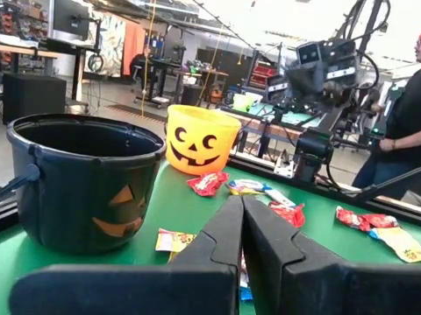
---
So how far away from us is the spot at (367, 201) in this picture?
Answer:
about 70.4 cm
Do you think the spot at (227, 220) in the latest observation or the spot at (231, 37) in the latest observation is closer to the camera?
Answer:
the spot at (227, 220) in the latest observation
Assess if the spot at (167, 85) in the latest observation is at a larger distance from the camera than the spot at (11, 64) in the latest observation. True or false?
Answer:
true
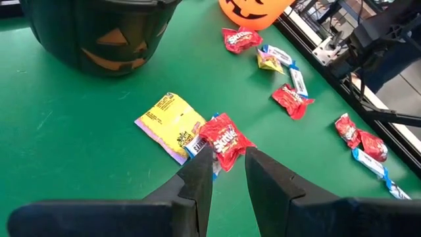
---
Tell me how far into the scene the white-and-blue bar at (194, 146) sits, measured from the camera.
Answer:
about 28.2 cm
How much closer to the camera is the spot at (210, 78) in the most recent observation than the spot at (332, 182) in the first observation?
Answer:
36.3 cm
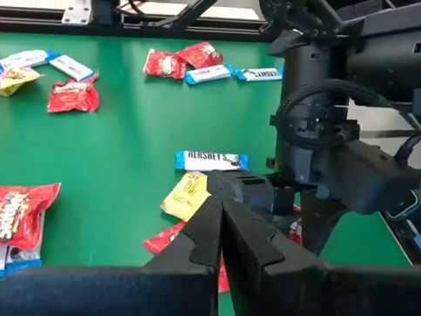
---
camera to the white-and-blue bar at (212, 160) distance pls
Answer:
about 37.0 cm
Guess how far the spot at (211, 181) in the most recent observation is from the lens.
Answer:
about 23.8 cm
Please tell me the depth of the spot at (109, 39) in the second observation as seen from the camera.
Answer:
about 21.2 cm
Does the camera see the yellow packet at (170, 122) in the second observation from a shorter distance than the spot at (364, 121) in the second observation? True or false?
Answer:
true
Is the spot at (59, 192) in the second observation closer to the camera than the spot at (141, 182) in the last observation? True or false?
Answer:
true
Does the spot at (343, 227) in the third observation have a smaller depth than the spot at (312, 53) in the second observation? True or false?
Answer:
true
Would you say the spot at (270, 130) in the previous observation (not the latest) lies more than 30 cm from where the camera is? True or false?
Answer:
true
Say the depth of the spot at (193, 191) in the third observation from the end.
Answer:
about 57.7 cm
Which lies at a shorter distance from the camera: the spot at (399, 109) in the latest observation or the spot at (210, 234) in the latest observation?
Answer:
the spot at (210, 234) in the latest observation
